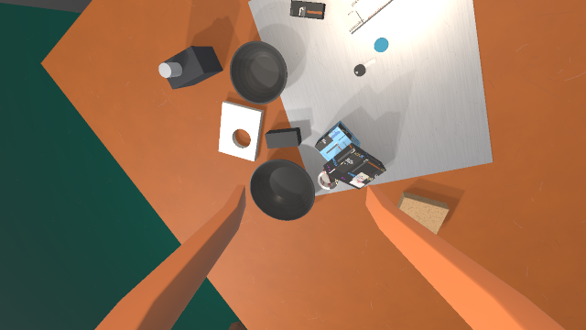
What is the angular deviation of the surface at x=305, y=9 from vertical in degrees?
90
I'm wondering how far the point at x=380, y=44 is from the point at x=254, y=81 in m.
0.216
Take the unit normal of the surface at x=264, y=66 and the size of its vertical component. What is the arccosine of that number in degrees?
0
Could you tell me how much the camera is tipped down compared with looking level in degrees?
63
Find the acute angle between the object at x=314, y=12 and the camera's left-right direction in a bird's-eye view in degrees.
6
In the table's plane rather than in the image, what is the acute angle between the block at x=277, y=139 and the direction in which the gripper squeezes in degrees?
10
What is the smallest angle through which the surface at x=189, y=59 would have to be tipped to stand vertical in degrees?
90
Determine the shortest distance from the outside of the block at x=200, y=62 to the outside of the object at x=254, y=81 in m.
0.031
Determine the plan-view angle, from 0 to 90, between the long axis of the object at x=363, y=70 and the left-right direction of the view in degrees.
45
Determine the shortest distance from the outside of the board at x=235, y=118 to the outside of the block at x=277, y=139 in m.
0.017
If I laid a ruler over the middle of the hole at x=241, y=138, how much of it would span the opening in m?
0.038
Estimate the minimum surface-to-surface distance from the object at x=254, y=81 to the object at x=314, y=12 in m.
0.051
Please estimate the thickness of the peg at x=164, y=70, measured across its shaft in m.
0.022
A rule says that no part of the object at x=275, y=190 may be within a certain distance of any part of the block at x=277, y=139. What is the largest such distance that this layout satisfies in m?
0.020
